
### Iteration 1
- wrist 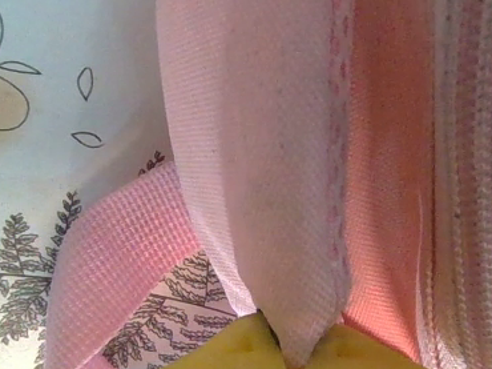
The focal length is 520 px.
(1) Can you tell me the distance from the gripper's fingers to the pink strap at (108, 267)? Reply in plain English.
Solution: approx 4.7 centimeters

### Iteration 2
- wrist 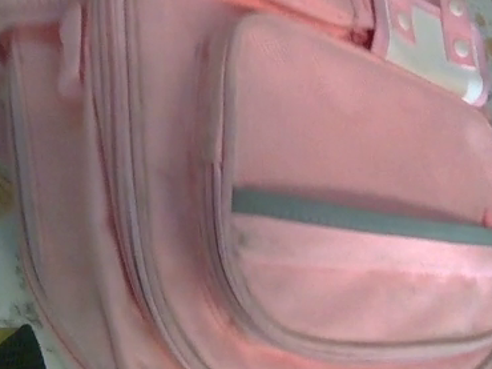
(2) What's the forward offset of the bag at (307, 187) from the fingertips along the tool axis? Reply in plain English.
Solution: Around 11.9 centimeters forward.
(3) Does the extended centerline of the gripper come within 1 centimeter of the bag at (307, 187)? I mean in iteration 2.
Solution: no
